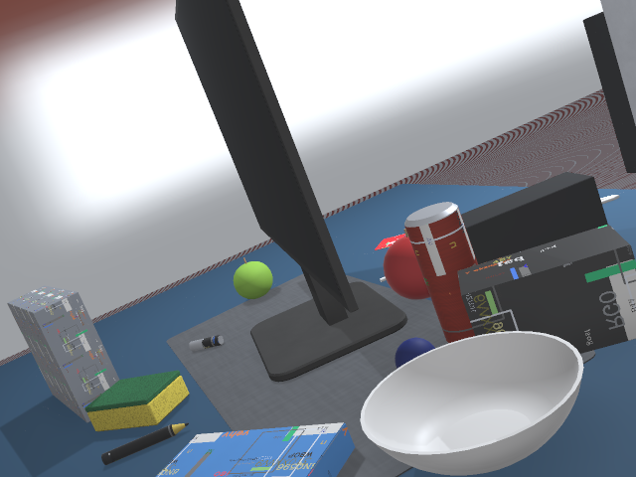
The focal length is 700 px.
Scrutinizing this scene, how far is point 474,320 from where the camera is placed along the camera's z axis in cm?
58.8

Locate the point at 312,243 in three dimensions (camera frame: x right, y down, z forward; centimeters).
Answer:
(-0.5, 0.5, 62.1)

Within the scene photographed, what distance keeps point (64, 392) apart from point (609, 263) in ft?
2.29

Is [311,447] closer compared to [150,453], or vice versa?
[311,447]

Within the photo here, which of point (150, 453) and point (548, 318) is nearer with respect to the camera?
point (548, 318)

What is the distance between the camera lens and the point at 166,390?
2.628 ft

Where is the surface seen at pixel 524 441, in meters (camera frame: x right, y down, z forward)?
(0.127, 0.126, 0.435)

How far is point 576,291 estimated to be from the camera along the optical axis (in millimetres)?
570

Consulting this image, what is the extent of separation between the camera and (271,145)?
2.013ft

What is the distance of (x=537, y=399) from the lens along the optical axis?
52.6 cm

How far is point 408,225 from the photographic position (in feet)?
2.16

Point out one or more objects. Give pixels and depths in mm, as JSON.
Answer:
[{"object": "can", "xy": [443, 262], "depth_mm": 650}, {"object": "monitor", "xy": [279, 198], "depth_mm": 714}, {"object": "battery", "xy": [206, 343], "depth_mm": 966}, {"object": "bowl", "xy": [475, 402], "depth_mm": 559}]

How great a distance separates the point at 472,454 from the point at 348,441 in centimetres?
15.5

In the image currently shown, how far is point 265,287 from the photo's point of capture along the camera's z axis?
1.11 meters

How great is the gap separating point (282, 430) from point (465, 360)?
165mm

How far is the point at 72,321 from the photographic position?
0.86 meters

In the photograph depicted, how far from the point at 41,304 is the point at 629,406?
2.249ft

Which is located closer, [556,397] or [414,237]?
[556,397]
